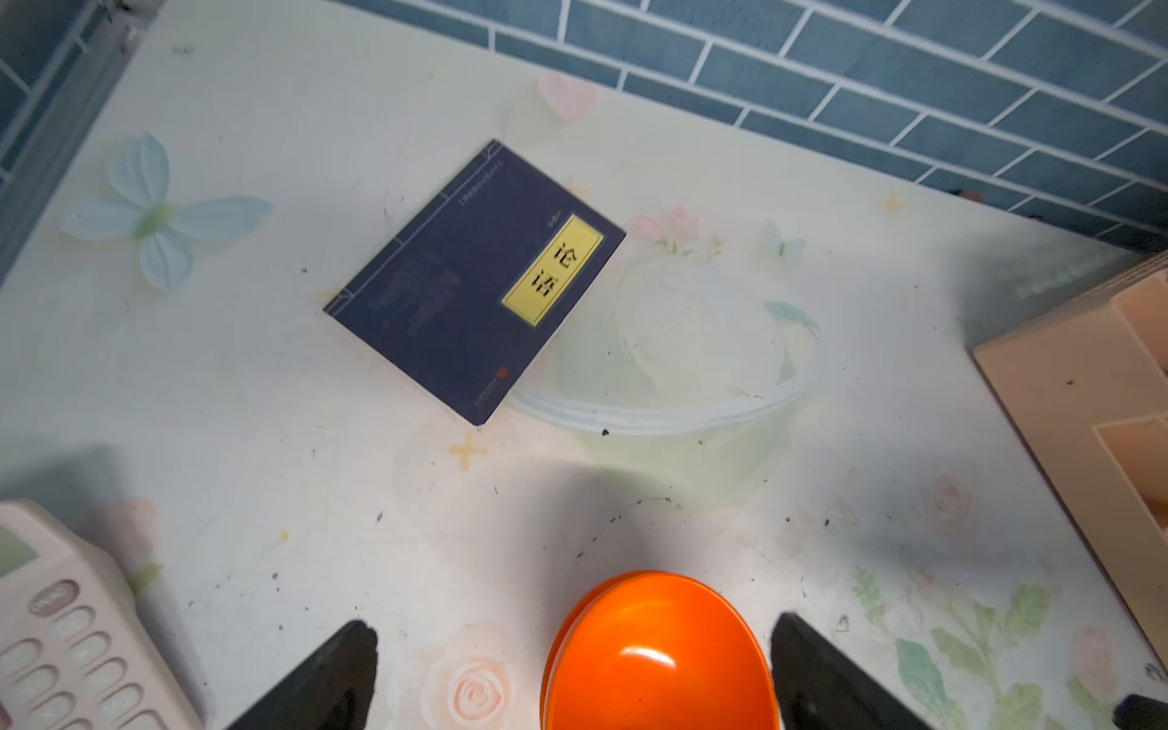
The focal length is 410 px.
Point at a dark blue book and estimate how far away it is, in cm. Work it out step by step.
Location: (464, 295)
Edges: (401, 370), (548, 177)
Size in pixels = sqrt((548 - 401)^2 + (370 - 177)^2) = 243 px
Real size: about 18.1 cm
Distance = focal length * real size / size in pixels = 410 * 18.1 / 243 = 30.5 cm
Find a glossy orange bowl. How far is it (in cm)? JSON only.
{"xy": [654, 660], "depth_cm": 23.6}
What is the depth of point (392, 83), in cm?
33.0
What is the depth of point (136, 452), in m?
0.232
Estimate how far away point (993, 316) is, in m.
0.394
